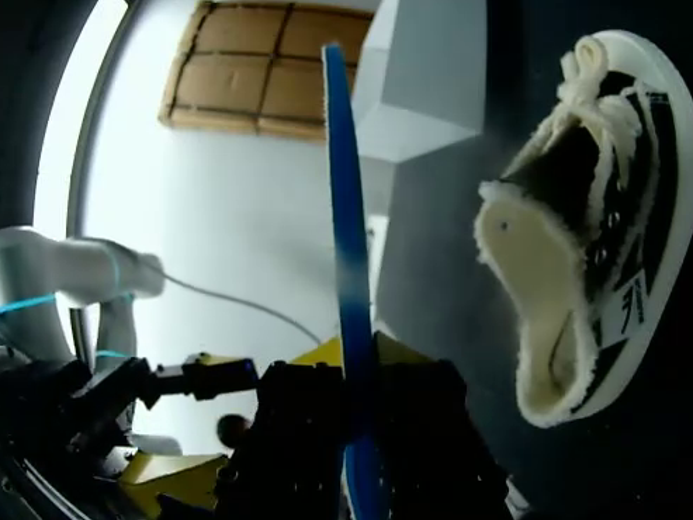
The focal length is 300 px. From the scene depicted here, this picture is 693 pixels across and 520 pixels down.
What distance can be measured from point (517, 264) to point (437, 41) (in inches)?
12.71

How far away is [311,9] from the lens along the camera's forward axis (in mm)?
1208

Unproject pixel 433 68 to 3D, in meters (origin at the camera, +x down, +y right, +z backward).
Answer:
(-0.240, 0.108, -0.307)

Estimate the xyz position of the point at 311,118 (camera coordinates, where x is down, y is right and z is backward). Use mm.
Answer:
(-674, -177, -1315)

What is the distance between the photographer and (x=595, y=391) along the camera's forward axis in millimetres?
110

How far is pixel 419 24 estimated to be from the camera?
29.1cm

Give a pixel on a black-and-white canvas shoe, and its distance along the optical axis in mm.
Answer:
(602,235), 87 mm

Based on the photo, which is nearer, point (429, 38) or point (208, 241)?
point (429, 38)

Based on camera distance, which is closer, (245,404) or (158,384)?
(158,384)

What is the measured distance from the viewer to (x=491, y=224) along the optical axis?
159 millimetres

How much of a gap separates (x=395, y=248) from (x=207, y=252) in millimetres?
1176

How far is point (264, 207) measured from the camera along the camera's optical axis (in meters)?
1.471

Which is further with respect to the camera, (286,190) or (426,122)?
(286,190)

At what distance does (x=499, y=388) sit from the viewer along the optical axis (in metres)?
0.248

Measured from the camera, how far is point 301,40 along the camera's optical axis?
1237 millimetres

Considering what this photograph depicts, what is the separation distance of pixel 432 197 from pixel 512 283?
34.0 cm

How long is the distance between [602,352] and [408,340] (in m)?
0.409

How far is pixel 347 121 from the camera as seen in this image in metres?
0.091

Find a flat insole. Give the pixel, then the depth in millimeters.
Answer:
(342, 219), 86 millimeters
